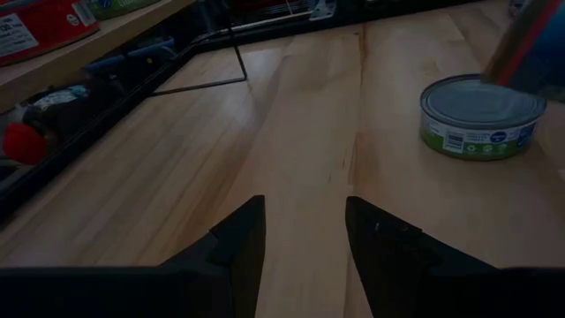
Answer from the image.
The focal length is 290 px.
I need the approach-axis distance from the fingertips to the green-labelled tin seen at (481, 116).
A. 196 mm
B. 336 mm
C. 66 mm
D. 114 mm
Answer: D
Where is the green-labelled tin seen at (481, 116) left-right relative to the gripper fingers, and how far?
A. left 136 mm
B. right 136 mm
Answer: B
